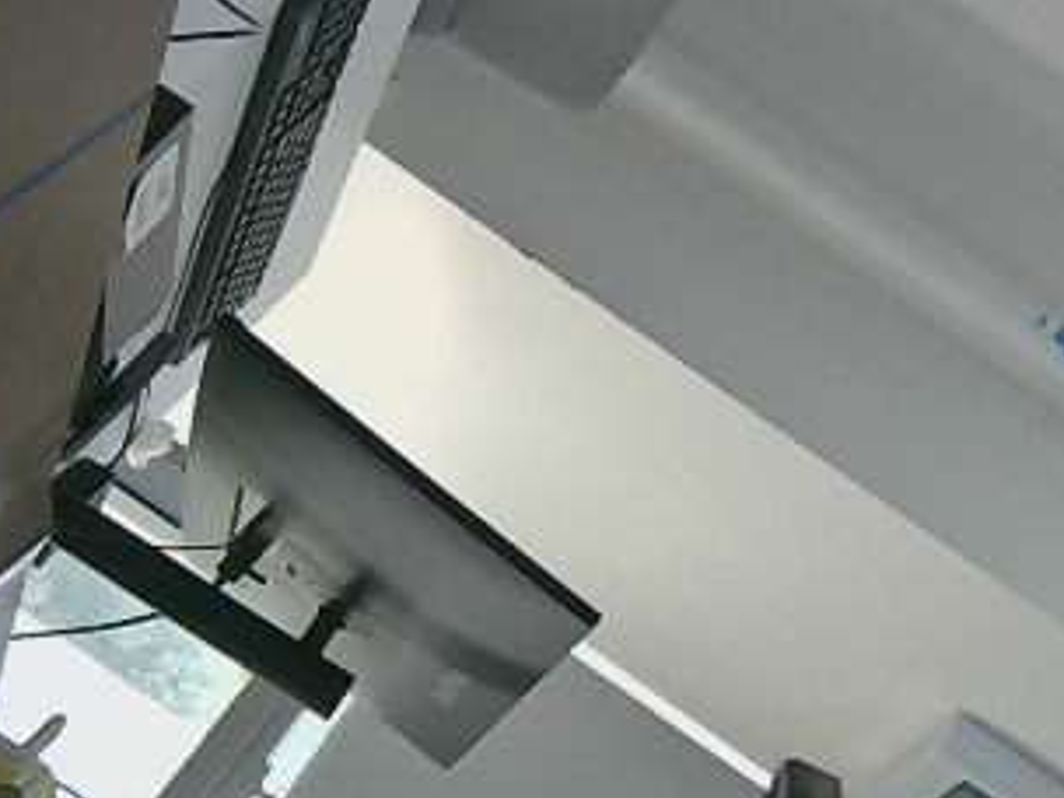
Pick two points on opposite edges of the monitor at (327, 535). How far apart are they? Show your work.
Actual span ≈ 31.2 cm
Edges: (194, 428), (524, 694)
Span in the image = √((524 - 194)² + (694 - 428)²) = 424 px
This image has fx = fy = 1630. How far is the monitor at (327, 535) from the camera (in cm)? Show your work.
Distance = focal length · actual span / span in the image = 1630 · 31.2 / 424 = 119.9 cm
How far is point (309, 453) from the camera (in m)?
1.099
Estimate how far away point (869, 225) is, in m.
2.547
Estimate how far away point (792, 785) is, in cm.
24.5
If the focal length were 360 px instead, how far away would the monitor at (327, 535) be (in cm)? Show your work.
Distance = focal length · actual span / span in the image = 360 · 31.2 / 424 = 26.5 cm
